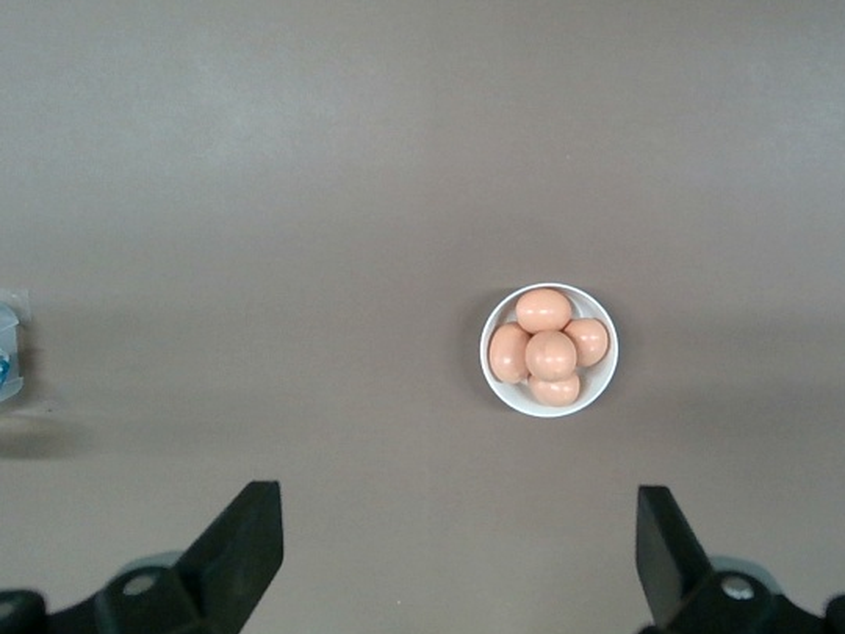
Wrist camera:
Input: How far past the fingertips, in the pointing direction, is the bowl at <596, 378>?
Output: 361 millimetres
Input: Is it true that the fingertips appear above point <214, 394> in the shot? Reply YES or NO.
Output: NO
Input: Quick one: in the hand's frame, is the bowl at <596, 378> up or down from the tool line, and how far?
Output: 70 millimetres down
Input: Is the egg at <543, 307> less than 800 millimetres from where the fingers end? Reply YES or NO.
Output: YES
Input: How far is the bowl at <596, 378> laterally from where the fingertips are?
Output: 95 millimetres to the right
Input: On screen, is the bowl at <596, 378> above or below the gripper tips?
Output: above
